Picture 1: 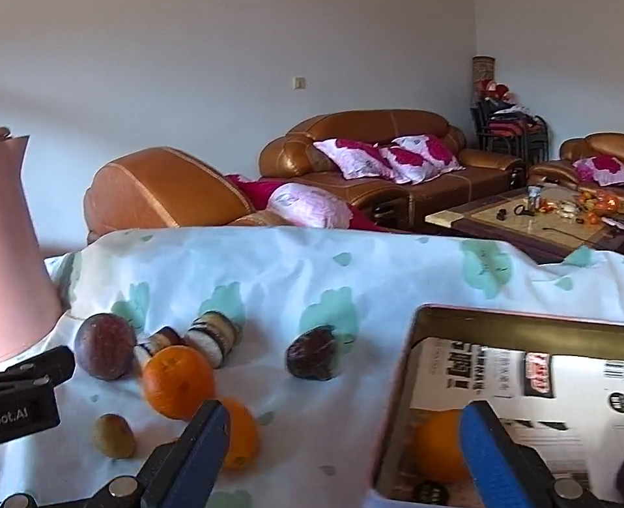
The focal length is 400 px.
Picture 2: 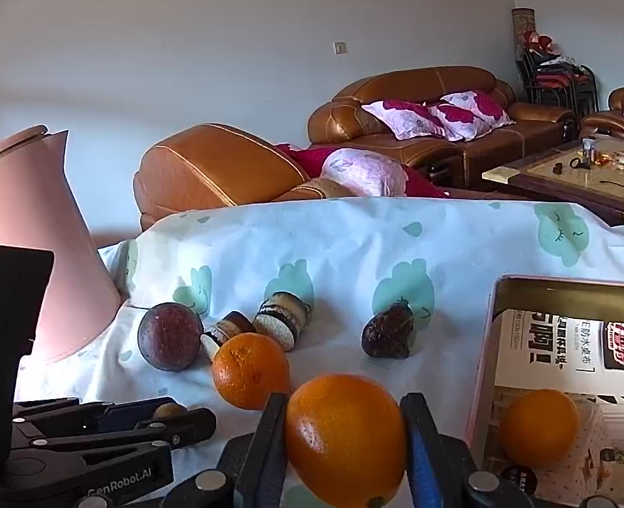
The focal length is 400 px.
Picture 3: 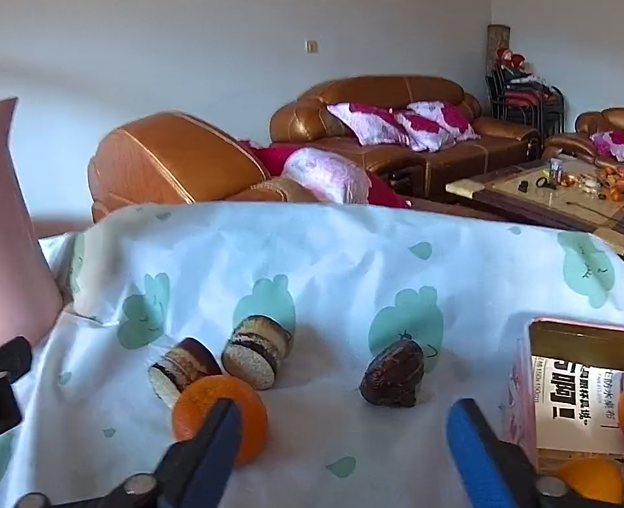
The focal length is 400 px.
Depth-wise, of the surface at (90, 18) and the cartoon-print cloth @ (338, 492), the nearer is the cartoon-print cloth @ (338, 492).
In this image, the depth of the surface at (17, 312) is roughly 0.9 feet.
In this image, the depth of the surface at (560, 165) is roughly 5.3 feet.
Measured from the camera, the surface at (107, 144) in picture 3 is 4.4 feet away.
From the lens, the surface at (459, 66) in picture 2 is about 10.0 feet away.
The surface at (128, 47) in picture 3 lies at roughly 6.2 feet from the camera.
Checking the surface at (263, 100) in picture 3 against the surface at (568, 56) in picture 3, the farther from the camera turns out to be the surface at (568, 56) in picture 3.
